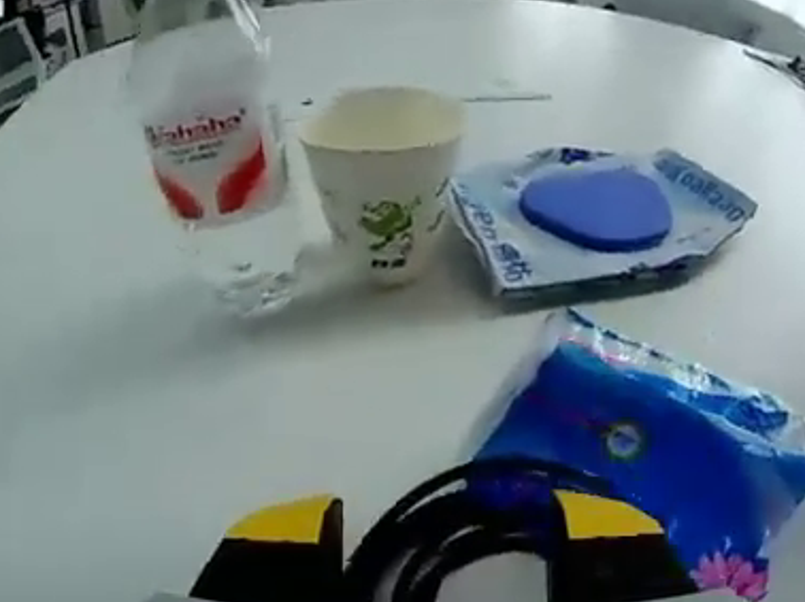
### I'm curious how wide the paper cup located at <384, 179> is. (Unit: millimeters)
58 millimeters

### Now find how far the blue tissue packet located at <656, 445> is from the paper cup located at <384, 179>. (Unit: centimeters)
14.4 centimeters

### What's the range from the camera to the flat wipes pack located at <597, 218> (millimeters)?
251 millimeters

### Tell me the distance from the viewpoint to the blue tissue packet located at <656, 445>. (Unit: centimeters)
14.7 centimeters

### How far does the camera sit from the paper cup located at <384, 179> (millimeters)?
167 millimeters

